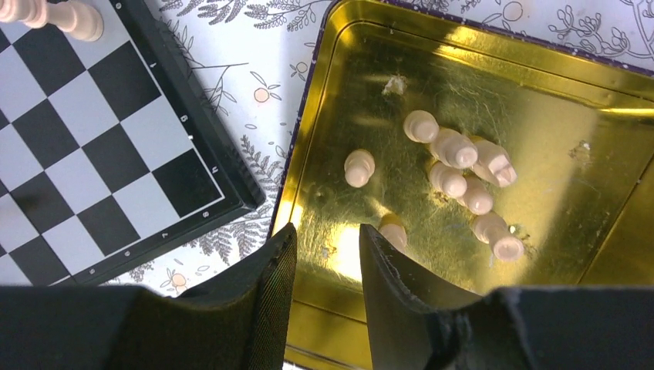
the shiny gold rectangular metal tin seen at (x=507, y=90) depth along approach from fingertips ... 6.4 centimeters
the tan pawn seen at (x=491, y=231) left/right from fingers ... Right 8.3 centimeters
the flowery table cover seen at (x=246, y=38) forward distance from tips along the gripper's axis ... 9.7 centimeters
the board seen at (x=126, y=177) depth along approach from fingertips ... 4.8 centimeters
the board lateral position vs fingertips ... Left 11.9 centimeters
